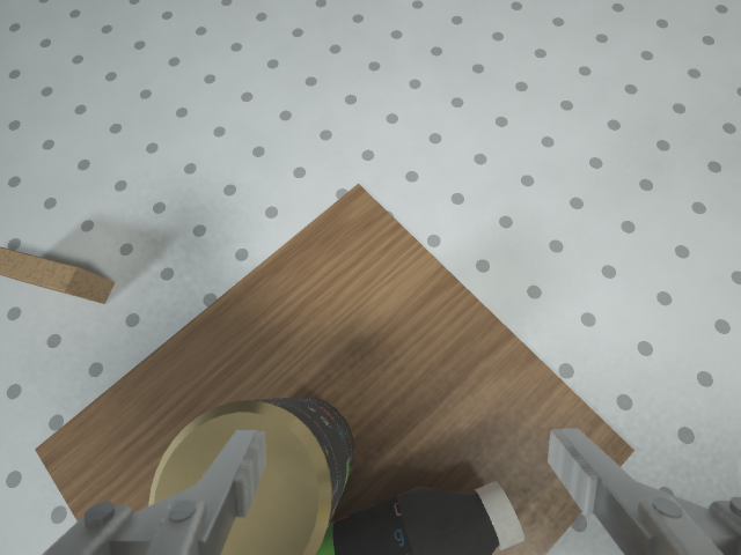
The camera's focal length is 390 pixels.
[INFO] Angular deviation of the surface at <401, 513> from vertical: 33°
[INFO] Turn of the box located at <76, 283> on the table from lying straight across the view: 15°
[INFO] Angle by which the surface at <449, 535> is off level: 33°
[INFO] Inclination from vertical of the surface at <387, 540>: 54°
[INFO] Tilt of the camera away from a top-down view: 17°
